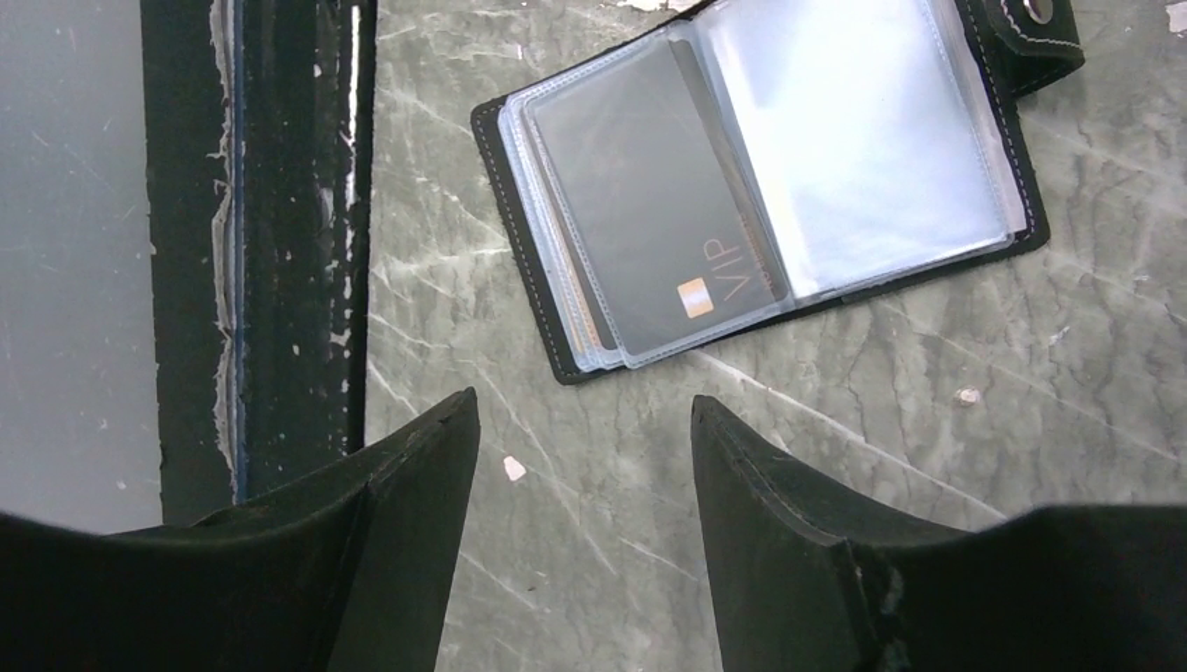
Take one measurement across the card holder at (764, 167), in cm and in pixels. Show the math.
Actual span ≈ 17.0 cm
Opposite edges: (509, 233), (1081, 62)
Span in pixels = √((1081 − 509)² + (233 − 62)²) = 597 px
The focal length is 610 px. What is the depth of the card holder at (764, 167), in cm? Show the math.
Depth = focal length × actual span ÷ span in pixels = 610 × 17.0 ÷ 597 = 17.4 cm
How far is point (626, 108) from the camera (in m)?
0.190
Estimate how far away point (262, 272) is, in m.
0.270
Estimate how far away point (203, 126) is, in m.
0.266
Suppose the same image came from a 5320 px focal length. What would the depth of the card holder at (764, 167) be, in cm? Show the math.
Depth = focal length × actual span ÷ span in pixels = 5320 × 17.0 ÷ 597 = 151.5 cm
